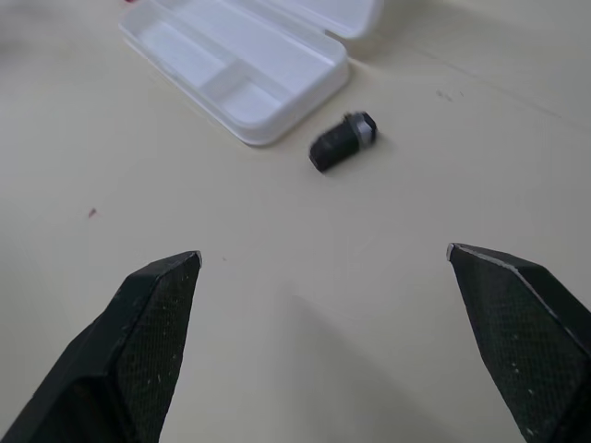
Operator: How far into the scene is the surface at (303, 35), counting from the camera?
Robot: 261 millimeters.
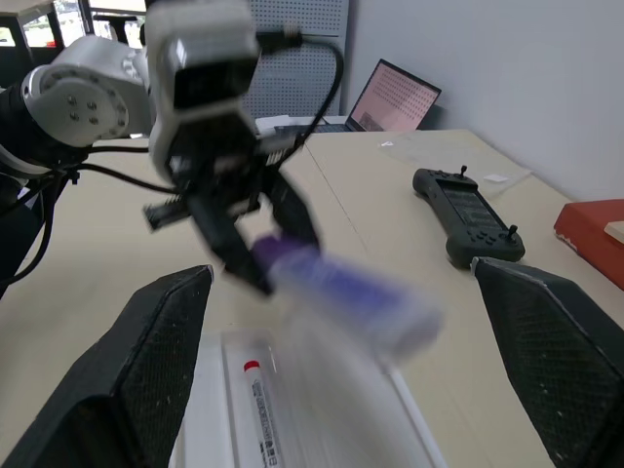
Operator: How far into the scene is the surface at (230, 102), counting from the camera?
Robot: 203 millimeters.
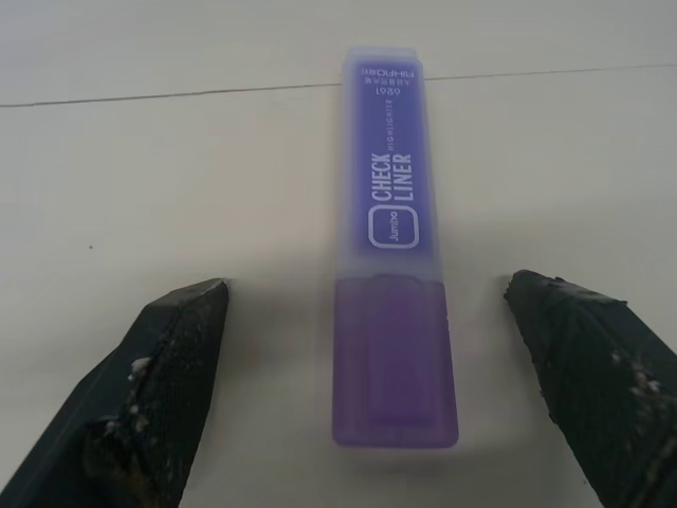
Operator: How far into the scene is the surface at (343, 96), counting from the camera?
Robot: 136 millimeters.
